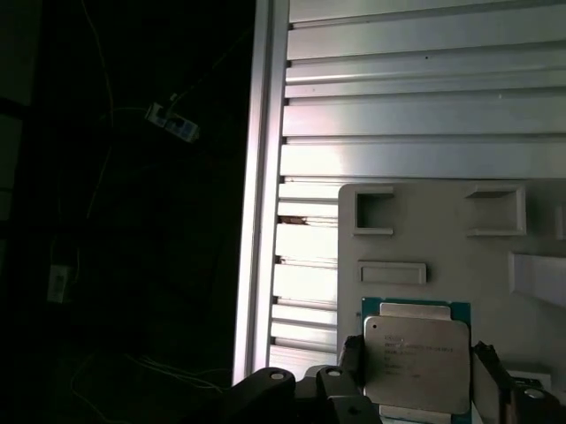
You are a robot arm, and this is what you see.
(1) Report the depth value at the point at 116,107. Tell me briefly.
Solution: In this image, the depth of the point at 116,107 is roughly 128 centimetres.
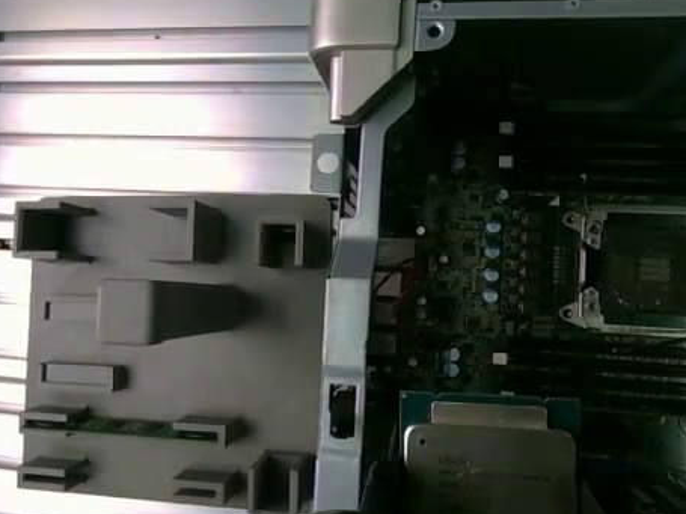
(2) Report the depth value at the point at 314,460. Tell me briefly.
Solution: In this image, the depth of the point at 314,460 is roughly 37 centimetres.
